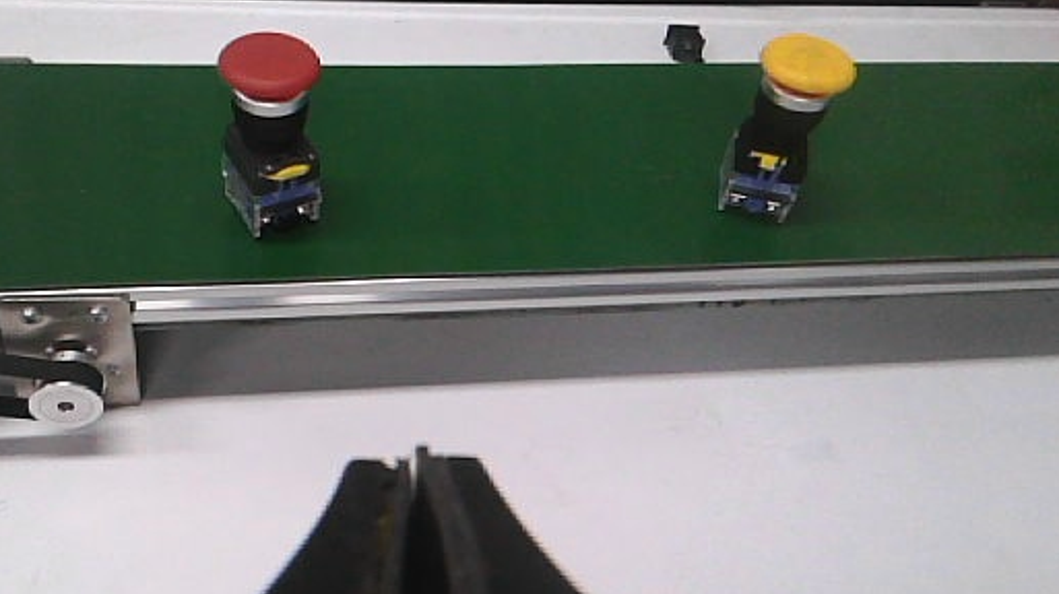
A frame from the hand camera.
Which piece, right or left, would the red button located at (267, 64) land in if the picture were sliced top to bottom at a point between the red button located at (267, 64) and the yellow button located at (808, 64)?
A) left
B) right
A
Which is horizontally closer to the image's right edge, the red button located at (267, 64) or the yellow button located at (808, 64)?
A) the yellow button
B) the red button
A
